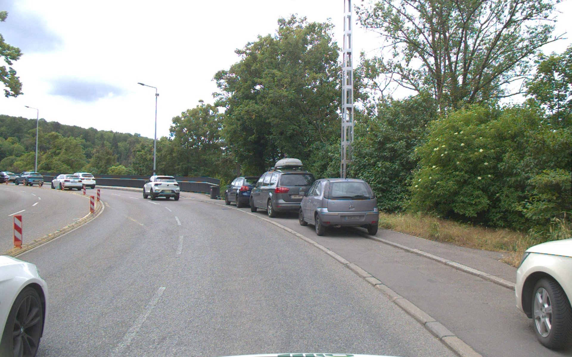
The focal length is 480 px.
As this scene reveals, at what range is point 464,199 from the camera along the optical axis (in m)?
12.3

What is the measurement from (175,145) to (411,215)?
1569 inches

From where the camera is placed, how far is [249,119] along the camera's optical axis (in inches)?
970

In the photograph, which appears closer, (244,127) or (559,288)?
(559,288)

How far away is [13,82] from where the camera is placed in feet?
93.4

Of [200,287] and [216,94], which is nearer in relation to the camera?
[200,287]

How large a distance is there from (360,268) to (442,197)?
538cm

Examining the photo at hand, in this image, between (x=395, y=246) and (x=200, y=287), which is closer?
(x=200, y=287)

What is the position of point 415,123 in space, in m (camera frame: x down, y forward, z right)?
(-1.77, 17.01, 4.40)

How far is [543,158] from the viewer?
11.1 m

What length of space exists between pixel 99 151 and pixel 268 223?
58359 mm

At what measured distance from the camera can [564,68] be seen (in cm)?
1620

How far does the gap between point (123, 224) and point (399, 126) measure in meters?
9.57

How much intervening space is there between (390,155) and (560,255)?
37.5ft

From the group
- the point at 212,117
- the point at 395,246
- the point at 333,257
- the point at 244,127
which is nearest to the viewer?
the point at 333,257

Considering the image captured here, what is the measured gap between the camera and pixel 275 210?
17615 millimetres

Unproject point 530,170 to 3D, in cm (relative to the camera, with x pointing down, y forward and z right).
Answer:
(-12, 1124, 561)

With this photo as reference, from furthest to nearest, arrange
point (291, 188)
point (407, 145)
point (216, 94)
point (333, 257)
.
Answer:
point (216, 94) > point (291, 188) > point (407, 145) > point (333, 257)

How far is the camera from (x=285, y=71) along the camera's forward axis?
21135 millimetres

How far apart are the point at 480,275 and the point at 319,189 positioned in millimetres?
6155

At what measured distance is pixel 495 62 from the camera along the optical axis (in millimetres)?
24023

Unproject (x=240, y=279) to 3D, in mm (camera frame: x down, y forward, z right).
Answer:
(1501, 7298, -760)

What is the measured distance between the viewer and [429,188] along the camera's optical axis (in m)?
12.8
